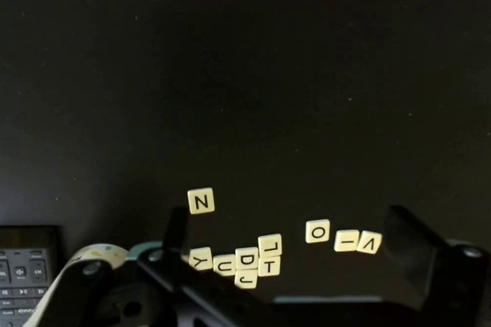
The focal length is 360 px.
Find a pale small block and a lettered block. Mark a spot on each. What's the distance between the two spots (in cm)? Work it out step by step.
Pale small block: pixel (201, 195), depth ≈ 27.6 cm
Lettered block: pixel (269, 242), depth ≈ 29.7 cm
Gap across the image ≈ 6.8 cm
Depth gap = 29.7 - 27.6 = 2.1 cm
Distance = √(gap across the image² + depth gap²) = √(6.8² + 2.1²) = 7.1 cm
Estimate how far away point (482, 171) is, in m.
0.296
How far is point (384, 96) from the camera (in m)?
0.263
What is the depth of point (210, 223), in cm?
28.6
